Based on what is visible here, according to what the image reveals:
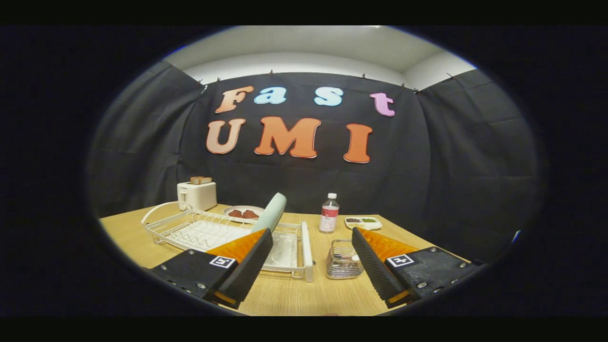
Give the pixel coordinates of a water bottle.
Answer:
[329,213]

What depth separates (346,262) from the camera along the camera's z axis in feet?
0.835

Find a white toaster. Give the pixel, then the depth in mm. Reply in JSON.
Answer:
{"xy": [196, 194], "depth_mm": 551}

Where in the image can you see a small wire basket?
[344,260]

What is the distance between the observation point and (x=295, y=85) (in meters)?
0.779

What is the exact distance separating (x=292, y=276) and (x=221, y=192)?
2.394ft

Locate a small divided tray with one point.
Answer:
(363, 222)

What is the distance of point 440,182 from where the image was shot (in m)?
0.676

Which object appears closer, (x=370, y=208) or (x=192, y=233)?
(x=192, y=233)

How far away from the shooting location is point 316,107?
78.4 centimetres

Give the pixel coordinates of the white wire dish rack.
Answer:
(199, 231)

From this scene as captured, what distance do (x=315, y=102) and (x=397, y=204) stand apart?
0.828 m

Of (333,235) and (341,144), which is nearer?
(333,235)

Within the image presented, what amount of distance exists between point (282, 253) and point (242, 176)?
22.36 inches

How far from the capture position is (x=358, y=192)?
2.631 feet

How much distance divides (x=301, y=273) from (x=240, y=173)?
0.687 m

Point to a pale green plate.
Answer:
(271,212)

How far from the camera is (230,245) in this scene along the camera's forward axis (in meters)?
0.095

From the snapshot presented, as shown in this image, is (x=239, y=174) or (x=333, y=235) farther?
(x=239, y=174)

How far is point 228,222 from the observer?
1.770 ft

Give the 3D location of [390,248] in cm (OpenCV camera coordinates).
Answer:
(5.9, 5.7, 8.7)

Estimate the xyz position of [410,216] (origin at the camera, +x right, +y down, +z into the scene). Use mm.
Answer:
(657, 286, 796)

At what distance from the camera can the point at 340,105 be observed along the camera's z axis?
2.562ft
